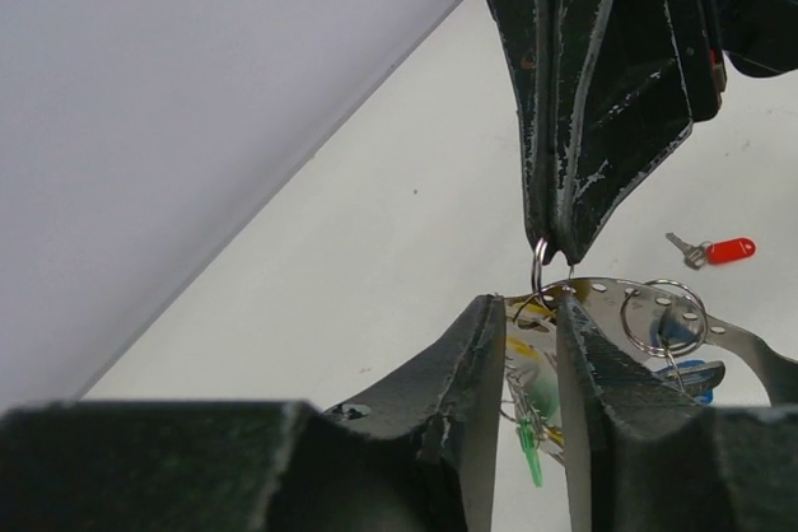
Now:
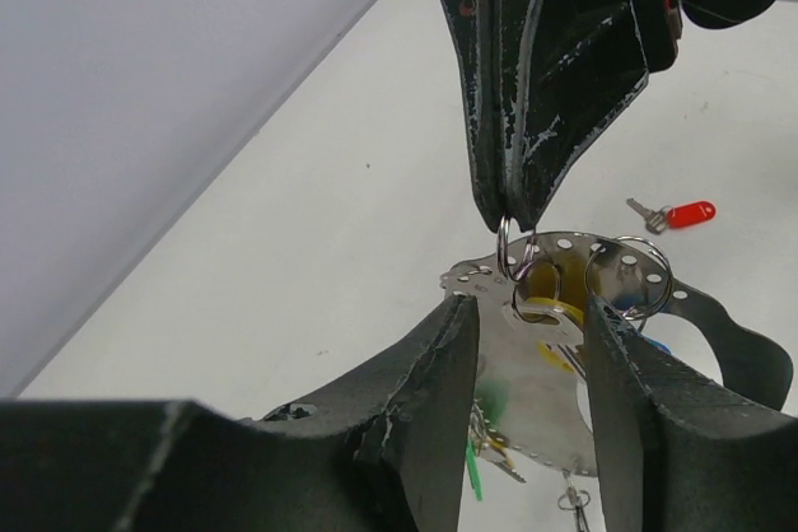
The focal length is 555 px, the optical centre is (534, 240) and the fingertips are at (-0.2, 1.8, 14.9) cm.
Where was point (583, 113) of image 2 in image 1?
[629, 158]
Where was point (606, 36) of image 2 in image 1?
[654, 88]
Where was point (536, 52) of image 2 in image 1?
[589, 103]
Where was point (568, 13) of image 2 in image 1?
[619, 66]
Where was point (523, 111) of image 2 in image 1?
[575, 155]
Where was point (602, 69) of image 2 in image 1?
[649, 118]
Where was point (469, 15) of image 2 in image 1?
[529, 69]
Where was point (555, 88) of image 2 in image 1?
[605, 135]
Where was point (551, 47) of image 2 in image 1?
[602, 98]
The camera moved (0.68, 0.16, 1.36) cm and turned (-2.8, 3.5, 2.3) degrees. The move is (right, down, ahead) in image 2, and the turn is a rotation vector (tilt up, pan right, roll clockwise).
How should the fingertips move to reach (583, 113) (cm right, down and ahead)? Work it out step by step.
Match in image 1: (629, 158)
Lens distortion: small
With the camera's turn undone = (629, 158) rotated by (2.8, -3.5, -2.3) degrees = (591, 128)
Parallax in y = 128 − 113 = 15 px
Pixels from centre = 128 − 240 = -112 px
Depth = (focal length × move down − pixels from centre × move ahead) / parallax = (555 × 0.16 − (-112) × 1.36) / 15 = (88.8 − (-152.32)) / 15 = 241.12 / 15 = 16.1 cm
Right of the camera = (x − centre x) × depth / focal length = (583 − 534) × 16.1 / 555 = 1.4 cm
Down from the camera = (y − centre y) × depth / focal length = (113 − 240) × 16.1 / 555 = -3.7 cm
From the fingertips = (right, down, depth) − fingertips = (1.4, -3.7, 16.1) − (-0.2, 1.8, 14.9) = (1.6, -5.5, 1.2) cm
Would closing now pinch that exact spot? no
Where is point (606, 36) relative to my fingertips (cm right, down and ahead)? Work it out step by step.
Match in image 1: (654, 88)
Lens distortion: small
With the camera's turn undone = (654, 88) rotated by (2.8, -3.5, -2.3) degrees = (614, 56)
Parallax in y = 56 − 36 = 20 px
Pixels from centre = 56 − 240 = -184 px
Depth = (focal length × move down − pixels from centre × move ahead) / parallax = (555 × 0.16 − (-184) × 1.36) / 20 = (88.8 − (-250.24)) / 20 = 339.04 / 20 = 17.0 cm
Right of the camera = (x − centre x) × depth / focal length = (606 − 534) × 17.0 / 555 = 2.2 cm
Down from the camera = (y − centre y) × depth / focal length = (36 − 240) × 17.0 / 555 = -6.2 cm
From the fingertips = (right, down, depth) − fingertips = (2.2, -6.2, 17.0) − (-0.2, 1.8, 14.9) = (2.4, -8.0, 2.1) cm
Would closing now pinch that exact spot? no
